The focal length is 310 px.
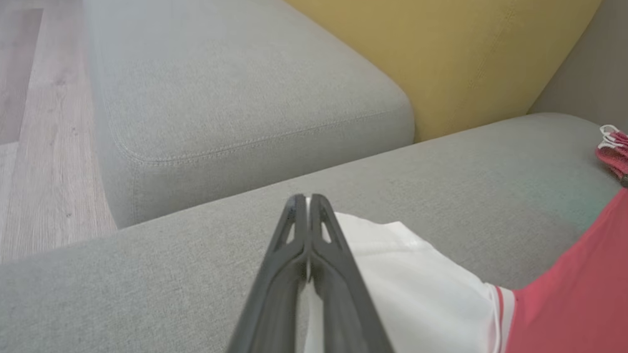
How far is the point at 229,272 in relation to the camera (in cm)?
25.6

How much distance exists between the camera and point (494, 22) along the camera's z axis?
1.650 feet

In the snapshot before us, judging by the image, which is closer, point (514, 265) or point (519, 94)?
point (514, 265)

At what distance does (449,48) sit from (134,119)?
1.817 feet

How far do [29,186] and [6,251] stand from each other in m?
0.194

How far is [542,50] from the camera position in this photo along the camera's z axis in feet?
1.859

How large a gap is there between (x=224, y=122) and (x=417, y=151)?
0.930 feet

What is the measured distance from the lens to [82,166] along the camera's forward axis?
31.50 inches

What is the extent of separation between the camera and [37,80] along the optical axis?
1061 mm

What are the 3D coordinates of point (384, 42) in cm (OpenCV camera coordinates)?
(16.2, -31.0, 70.1)

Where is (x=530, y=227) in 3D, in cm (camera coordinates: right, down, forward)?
(23.3, 5.5, 32.8)

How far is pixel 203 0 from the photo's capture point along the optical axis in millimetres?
774

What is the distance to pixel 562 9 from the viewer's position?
510mm

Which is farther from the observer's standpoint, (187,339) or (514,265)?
(514,265)

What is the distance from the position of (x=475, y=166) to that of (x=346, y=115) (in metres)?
0.220

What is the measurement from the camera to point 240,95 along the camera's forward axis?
1.590 feet

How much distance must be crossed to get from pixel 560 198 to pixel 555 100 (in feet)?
1.597

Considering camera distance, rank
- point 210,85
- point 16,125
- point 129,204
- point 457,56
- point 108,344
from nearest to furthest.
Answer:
1. point 108,344
2. point 129,204
3. point 210,85
4. point 457,56
5. point 16,125

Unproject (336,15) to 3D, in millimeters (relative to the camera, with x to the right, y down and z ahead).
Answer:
(62, -436, 824)

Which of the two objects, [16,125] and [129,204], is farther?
[16,125]

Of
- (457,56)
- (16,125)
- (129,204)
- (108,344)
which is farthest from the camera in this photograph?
(16,125)

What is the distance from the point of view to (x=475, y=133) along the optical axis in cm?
49.9

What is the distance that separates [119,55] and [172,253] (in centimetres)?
47.1
